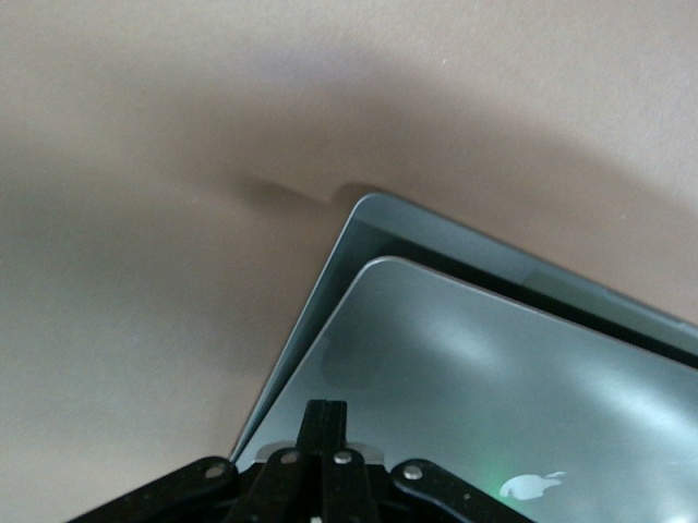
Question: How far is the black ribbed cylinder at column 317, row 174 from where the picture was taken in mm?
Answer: I can't spot any black ribbed cylinder.

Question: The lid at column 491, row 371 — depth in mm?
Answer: 200 millimeters.

